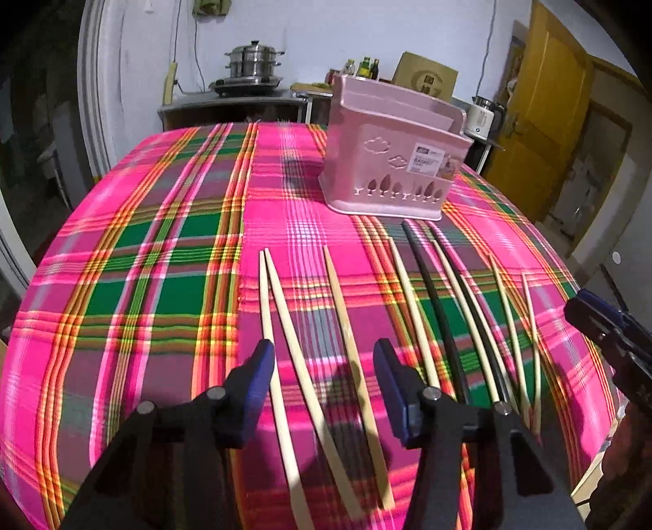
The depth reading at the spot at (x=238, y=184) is 11 inches.
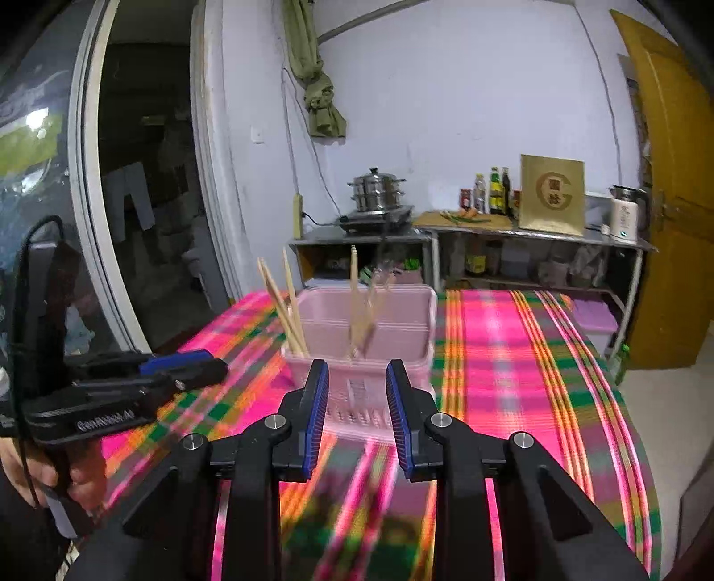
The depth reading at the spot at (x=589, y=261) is 41 inches.
